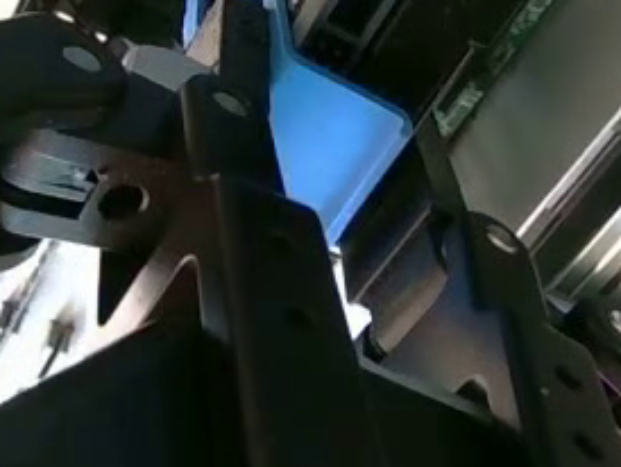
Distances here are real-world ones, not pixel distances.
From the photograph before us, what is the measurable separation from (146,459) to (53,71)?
49 mm

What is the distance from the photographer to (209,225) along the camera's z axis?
8.9 centimetres

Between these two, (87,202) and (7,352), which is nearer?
(87,202)

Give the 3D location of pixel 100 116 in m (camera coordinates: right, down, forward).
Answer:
(-0.025, -0.014, 0.103)

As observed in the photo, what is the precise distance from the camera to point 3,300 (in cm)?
59.6

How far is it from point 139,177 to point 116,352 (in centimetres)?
3.2

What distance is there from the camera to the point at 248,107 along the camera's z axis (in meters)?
0.12

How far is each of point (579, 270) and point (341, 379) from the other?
0.57 meters

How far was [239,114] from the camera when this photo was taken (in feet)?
0.37

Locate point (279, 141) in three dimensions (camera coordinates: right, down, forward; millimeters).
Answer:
(-5, -14, 136)

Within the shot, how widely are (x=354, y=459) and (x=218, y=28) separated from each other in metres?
0.09

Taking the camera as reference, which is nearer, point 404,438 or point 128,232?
point 404,438

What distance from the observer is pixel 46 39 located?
0.10 metres

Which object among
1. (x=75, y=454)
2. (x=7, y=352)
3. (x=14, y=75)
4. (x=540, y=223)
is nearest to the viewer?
(x=75, y=454)

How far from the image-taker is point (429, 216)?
12.9 cm

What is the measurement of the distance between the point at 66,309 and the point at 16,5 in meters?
0.31

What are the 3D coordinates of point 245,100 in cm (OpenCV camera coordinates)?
(-0.8, -1.7, 11.6)

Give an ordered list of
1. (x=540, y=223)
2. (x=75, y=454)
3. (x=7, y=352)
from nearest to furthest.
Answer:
(x=75, y=454)
(x=540, y=223)
(x=7, y=352)

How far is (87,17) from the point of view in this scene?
462 millimetres

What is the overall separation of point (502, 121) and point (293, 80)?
1.263 feet

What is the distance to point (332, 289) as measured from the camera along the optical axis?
88 mm

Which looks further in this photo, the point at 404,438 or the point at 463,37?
the point at 463,37

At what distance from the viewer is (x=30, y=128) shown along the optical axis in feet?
0.32
